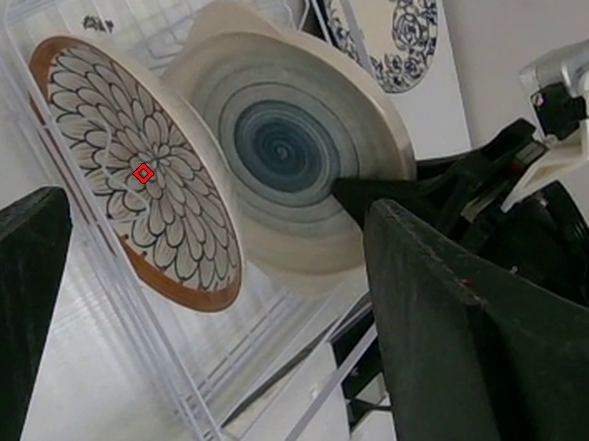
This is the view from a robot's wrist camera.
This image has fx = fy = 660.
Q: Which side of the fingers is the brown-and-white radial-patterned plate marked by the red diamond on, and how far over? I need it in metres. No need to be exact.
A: 0.06 to the left
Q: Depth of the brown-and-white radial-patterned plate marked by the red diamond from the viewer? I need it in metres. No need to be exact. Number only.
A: 0.46
